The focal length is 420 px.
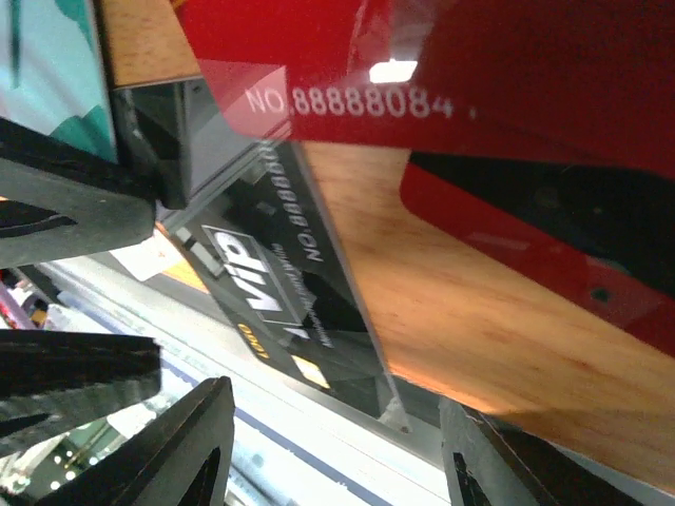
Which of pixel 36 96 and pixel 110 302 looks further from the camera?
pixel 110 302

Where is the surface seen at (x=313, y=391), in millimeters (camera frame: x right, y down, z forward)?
(-6, 41, 121)

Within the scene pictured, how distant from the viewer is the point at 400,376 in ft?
0.266

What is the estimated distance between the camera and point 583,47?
0.094 ft

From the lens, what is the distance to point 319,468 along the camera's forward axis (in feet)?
0.571

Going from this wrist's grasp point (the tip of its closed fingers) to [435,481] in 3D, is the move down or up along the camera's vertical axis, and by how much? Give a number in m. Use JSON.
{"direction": "down", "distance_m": 0.029}

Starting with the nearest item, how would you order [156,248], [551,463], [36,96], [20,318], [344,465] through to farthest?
1. [551,463]
2. [36,96]
3. [156,248]
4. [344,465]
5. [20,318]

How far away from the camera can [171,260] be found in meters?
0.112

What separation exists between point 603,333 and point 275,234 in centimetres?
4.8

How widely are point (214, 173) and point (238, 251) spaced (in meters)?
0.020

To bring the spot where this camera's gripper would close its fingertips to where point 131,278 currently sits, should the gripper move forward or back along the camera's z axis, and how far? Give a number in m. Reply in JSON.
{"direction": "forward", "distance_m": 0.070}

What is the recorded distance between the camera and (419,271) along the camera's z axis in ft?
0.182

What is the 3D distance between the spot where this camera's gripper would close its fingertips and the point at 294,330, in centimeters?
1.8

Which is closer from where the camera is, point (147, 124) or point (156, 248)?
point (147, 124)

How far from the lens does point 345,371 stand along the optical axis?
0.096 meters

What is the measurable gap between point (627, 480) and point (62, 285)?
318mm

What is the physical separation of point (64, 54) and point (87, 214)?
0.098ft

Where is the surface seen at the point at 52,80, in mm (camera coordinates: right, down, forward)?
(-51, -31, 74)

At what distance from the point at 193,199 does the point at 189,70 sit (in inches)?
1.15

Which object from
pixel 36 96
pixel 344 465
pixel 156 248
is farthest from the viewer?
pixel 344 465

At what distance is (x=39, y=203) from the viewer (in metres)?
0.077

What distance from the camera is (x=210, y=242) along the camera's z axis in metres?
0.088

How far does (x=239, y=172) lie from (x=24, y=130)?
0.131 ft

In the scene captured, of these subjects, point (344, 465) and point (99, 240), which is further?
point (344, 465)

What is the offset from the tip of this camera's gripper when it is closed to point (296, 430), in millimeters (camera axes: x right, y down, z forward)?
(-16, 38, 70)

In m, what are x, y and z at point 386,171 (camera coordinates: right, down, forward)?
(0.006, -0.009, 0.046)

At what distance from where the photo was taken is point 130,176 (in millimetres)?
80
